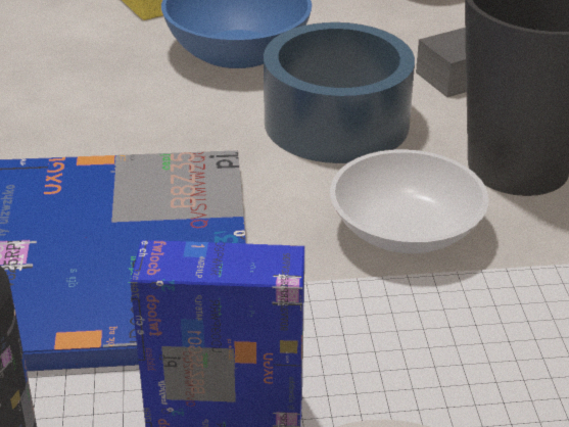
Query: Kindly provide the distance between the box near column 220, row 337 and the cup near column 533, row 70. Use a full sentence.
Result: A string stretched from the box near column 220, row 337 to the cup near column 533, row 70 would measure 24.3 cm.
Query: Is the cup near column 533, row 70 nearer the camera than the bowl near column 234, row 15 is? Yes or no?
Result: yes
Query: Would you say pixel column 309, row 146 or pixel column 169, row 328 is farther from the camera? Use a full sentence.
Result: Checking pixel column 309, row 146 against pixel column 169, row 328, the farther from the camera turns out to be pixel column 309, row 146.
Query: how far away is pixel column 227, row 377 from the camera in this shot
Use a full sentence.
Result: The camera is separated from pixel column 227, row 377 by 48.9 cm.
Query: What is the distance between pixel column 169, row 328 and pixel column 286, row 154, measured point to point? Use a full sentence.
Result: The 3D distance between pixel column 169, row 328 and pixel column 286, row 154 comes to 24.5 cm.
